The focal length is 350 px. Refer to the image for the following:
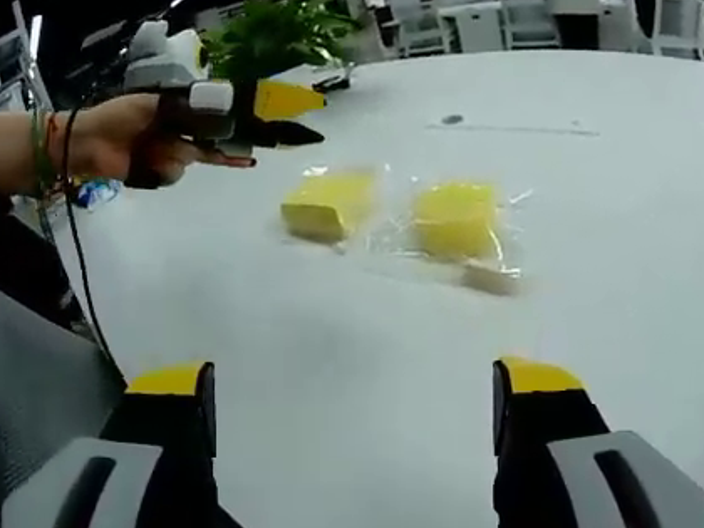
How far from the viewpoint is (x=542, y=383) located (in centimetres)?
8.4

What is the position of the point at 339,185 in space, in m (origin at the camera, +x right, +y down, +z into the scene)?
(-0.015, -0.091, 0.404)

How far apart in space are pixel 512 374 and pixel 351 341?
19.8 centimetres

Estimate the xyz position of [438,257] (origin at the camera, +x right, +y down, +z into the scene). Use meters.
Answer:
(0.080, -0.005, 0.324)

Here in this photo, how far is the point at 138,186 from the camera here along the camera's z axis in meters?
0.271

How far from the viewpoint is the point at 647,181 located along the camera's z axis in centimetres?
29.2

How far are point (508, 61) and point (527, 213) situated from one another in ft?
2.385

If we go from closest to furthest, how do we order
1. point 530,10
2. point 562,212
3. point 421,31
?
1. point 562,212
2. point 530,10
3. point 421,31

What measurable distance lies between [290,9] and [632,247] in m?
0.820

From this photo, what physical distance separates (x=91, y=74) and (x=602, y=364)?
269.95 inches

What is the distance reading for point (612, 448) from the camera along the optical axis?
53mm

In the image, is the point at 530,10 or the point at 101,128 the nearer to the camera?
the point at 101,128

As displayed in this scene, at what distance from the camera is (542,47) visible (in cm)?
224.7

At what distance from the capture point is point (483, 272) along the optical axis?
293mm

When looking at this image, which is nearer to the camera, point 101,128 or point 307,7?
point 101,128

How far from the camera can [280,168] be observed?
60.8 cm

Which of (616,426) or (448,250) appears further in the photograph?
(448,250)

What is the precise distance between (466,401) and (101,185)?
1.154 m

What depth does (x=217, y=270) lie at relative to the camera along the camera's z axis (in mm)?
417

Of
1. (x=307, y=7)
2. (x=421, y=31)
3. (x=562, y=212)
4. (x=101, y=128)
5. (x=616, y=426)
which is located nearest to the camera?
(x=616, y=426)

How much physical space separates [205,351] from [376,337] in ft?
0.545

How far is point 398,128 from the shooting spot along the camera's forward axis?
1.964 ft

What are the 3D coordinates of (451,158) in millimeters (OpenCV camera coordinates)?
(138, -143, 459)
